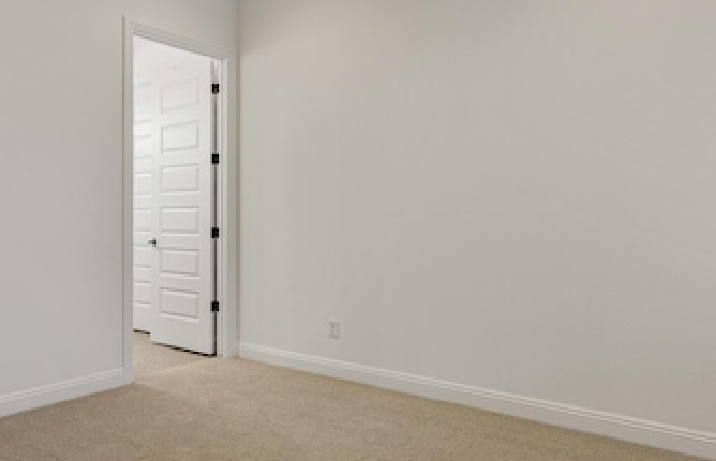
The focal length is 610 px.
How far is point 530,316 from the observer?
3.51m

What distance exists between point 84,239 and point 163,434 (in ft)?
4.57

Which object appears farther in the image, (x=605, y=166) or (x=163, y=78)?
(x=163, y=78)

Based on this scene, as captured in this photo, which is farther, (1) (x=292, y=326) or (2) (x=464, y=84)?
(1) (x=292, y=326)

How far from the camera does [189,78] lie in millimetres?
5098

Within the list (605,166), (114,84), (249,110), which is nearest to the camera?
(605,166)

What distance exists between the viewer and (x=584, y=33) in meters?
3.32

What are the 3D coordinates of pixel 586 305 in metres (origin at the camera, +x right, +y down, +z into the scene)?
(1.19, 0.39, 3.33)

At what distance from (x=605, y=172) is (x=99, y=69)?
3.08m

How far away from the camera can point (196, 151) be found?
16.4ft

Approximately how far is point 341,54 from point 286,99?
58 cm

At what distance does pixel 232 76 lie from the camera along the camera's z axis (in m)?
4.84

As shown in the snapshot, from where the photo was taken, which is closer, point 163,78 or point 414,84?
point 414,84

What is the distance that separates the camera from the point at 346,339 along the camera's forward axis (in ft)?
14.0

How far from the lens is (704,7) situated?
299cm

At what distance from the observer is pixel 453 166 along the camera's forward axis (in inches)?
150

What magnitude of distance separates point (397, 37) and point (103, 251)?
7.78ft

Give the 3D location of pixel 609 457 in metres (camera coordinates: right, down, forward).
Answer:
(1.17, 1.06, 2.98)

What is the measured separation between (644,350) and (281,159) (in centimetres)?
271

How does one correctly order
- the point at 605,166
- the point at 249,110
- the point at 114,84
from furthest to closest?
the point at 249,110
the point at 114,84
the point at 605,166

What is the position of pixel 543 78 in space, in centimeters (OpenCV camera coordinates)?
(101, -84, 346)

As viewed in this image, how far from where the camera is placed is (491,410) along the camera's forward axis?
3.64 meters

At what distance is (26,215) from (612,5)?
3.42m
